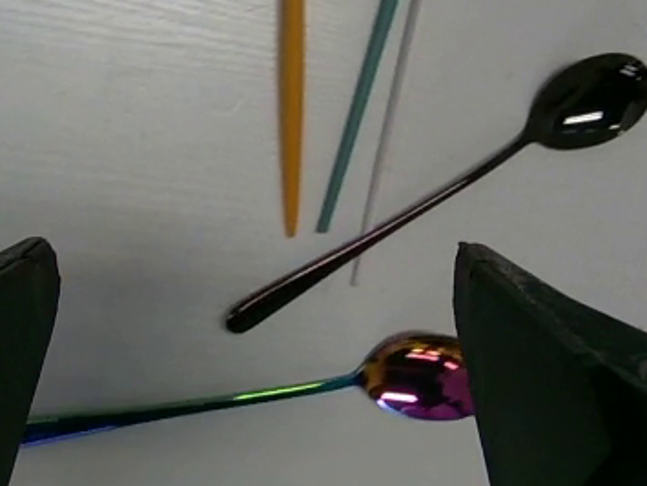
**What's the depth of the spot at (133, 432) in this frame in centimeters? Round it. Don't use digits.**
Twenty-nine centimetres.

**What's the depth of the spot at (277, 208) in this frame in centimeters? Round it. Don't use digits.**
Twenty-nine centimetres.

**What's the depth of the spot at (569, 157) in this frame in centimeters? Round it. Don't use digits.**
Thirty-three centimetres.

